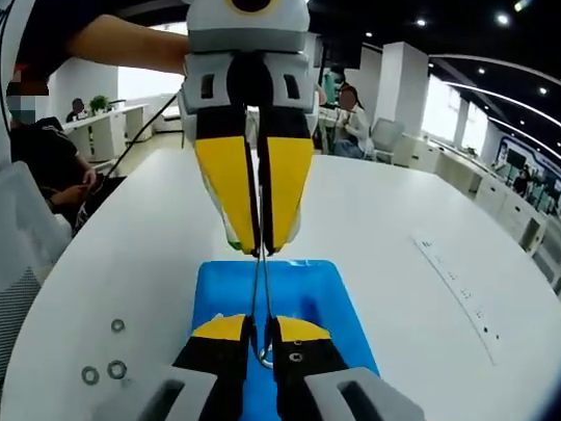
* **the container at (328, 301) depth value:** 18.7 centimetres
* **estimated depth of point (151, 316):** 16.7 centimetres
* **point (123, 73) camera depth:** 296.2 centimetres
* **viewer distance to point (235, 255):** 26.5 centimetres
